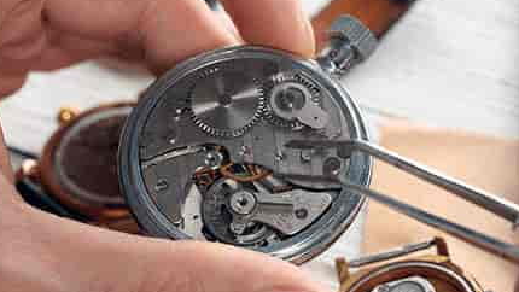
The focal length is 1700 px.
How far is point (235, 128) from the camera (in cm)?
33.3
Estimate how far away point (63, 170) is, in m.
0.37
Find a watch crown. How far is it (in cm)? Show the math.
Pixel: (348, 45)
Edge pixels: (328, 71), (362, 24)
Span in pixels = √((362 - 328)² + (71 - 24)²) = 58 px
Real span ≈ 1.3 cm
Depth = focal length · real span / span in pixels = 1700 · 1.3 / 58 = 38.1 cm
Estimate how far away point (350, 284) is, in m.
0.36
